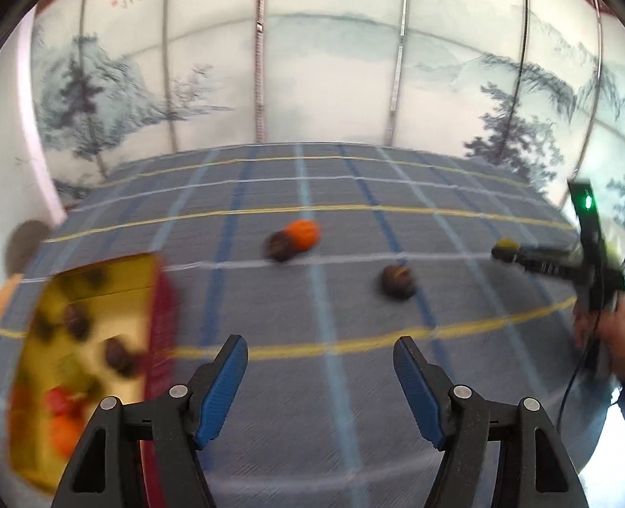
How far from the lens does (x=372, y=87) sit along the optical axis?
783mm

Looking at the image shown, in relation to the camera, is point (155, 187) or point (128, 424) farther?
point (155, 187)

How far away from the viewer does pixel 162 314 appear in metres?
0.19

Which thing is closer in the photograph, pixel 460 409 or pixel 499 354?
pixel 460 409

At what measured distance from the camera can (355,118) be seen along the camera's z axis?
86.8cm

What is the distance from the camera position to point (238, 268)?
27.4 centimetres

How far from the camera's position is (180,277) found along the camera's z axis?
26.0 centimetres

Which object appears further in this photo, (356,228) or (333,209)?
(333,209)

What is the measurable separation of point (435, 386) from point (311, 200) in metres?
0.34

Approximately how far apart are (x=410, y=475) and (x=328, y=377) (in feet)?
0.34

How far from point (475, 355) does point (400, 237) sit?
0.589 ft

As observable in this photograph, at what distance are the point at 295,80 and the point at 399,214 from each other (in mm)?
697

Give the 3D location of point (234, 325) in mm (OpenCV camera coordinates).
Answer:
(-71, 63, 219)

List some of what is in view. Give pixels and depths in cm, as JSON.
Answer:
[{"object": "painted folding screen", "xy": [318, 90], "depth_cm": 79.0}, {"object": "orange fruit", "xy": [303, 234], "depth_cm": 28.5}, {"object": "dark brown fruit", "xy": [279, 247], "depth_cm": 27.1}]

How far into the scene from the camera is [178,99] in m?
0.87

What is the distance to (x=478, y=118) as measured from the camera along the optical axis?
0.76 metres

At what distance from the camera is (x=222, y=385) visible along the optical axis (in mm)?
75

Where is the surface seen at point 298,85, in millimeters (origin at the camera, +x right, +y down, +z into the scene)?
(-51, -593, 770)
